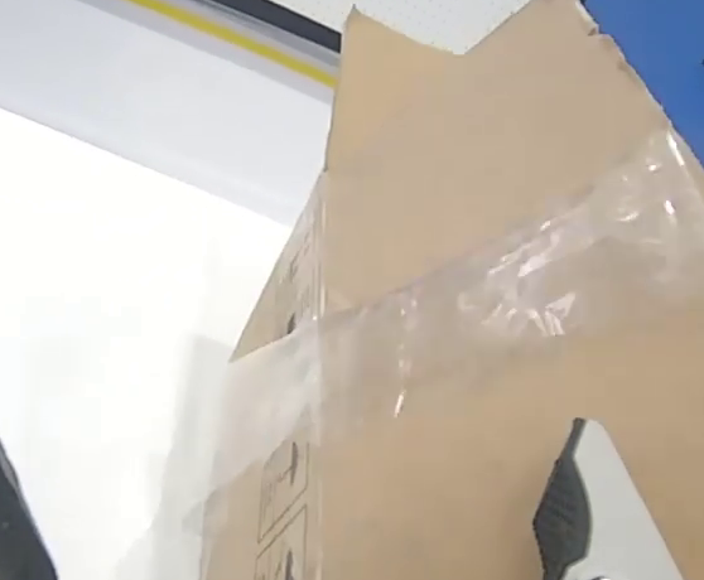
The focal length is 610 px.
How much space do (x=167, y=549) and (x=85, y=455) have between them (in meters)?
0.070

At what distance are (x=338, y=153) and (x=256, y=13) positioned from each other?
2.208 m

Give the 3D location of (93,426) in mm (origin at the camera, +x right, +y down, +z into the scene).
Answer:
(-146, 76, 322)

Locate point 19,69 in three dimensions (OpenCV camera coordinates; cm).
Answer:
(-85.4, -57.3, 155.3)

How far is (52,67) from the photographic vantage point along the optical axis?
161.8 centimetres

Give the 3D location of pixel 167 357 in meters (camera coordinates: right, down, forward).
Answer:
(-0.119, 0.043, 0.381)

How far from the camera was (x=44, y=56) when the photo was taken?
1640 millimetres

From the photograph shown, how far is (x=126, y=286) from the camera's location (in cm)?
40.6

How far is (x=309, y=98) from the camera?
84.20 inches

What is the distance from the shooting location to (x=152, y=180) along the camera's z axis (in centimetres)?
49.7

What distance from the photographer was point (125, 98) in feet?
5.485

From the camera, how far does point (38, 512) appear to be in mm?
274

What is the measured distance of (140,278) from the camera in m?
0.418

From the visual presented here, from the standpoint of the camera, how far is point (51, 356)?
1.120ft
